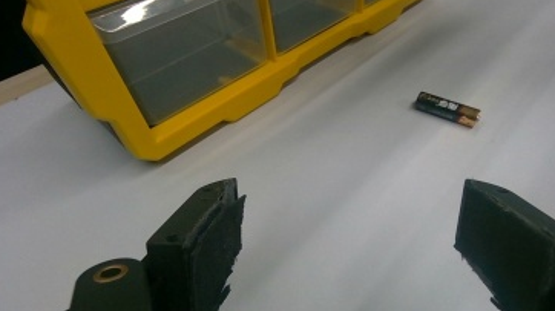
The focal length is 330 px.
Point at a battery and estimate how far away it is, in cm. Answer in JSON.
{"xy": [459, 114], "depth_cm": 25.9}
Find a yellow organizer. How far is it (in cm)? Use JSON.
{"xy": [170, 62], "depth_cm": 21.7}
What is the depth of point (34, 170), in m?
0.250
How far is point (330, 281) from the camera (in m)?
0.187
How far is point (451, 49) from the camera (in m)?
0.336
